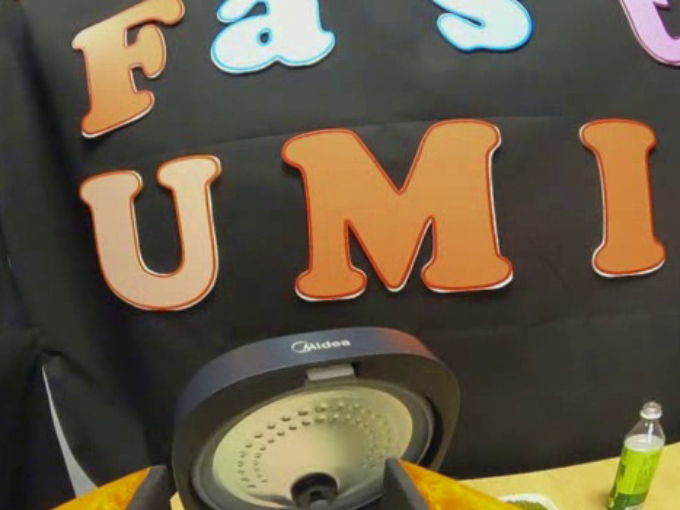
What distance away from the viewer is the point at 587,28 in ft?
2.332

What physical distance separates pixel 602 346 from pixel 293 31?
85.1cm

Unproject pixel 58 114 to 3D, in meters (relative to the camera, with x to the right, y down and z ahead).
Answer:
(-0.601, -0.365, 0.844)

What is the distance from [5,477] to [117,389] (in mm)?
358

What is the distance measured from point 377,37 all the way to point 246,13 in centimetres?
26.4

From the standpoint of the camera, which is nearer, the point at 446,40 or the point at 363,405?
the point at 363,405

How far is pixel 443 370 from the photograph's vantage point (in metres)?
0.322

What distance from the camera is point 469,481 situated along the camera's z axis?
0.739 m

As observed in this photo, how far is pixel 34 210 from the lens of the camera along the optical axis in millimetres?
868

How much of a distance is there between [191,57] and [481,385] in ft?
2.869

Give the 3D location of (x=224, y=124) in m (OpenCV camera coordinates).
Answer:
(-0.200, -0.270, 0.791)

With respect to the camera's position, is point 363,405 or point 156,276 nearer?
point 363,405

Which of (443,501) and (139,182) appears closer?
(443,501)

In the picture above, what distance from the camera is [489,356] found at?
756mm

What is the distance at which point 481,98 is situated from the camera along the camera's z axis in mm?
738

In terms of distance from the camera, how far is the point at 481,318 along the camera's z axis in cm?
75.5

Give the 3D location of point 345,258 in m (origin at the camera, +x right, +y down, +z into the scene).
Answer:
(0.010, 0.007, 0.767)

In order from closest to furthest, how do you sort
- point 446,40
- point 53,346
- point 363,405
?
point 363,405 < point 446,40 < point 53,346

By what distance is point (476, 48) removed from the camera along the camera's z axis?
0.737 meters

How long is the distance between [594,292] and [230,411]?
27.13 inches

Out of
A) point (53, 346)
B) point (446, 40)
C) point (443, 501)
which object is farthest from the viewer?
point (53, 346)

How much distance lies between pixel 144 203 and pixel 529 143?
70.7 centimetres

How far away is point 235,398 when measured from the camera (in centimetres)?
28.1
